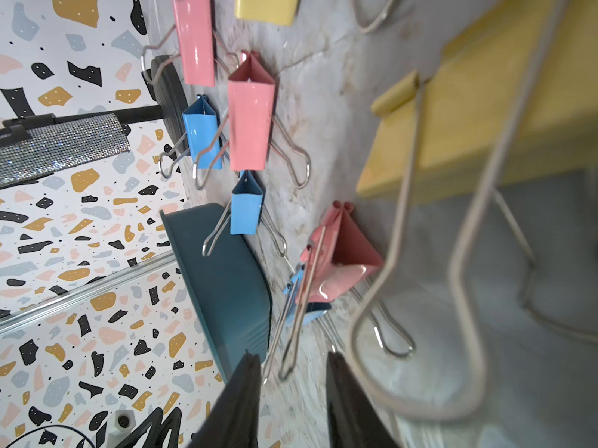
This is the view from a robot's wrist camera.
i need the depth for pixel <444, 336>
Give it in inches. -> 3.2 inches
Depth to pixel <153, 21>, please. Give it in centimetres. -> 29.8 centimetres
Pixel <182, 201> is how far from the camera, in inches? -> 27.6 inches
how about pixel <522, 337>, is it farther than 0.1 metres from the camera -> No
